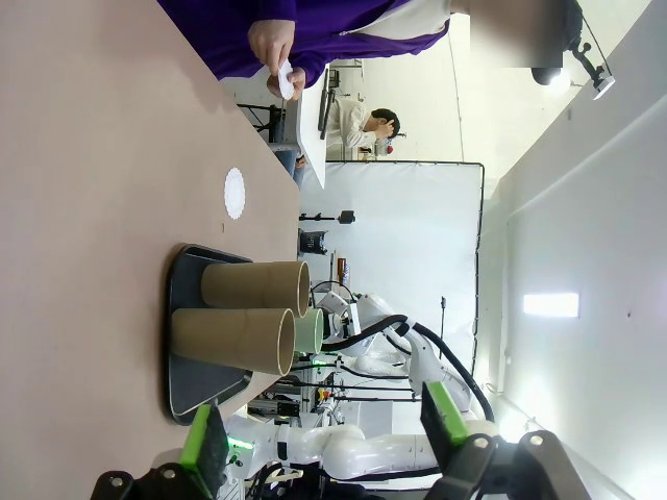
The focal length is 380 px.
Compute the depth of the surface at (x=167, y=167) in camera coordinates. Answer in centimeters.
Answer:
45.1 cm
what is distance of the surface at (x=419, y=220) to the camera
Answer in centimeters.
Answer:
341.7 cm
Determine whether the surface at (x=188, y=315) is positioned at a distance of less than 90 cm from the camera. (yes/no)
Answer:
Yes
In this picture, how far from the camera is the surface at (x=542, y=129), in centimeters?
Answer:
368.2 cm
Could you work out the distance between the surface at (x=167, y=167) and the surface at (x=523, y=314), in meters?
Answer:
4.266 m
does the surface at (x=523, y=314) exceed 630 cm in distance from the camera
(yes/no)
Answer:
No
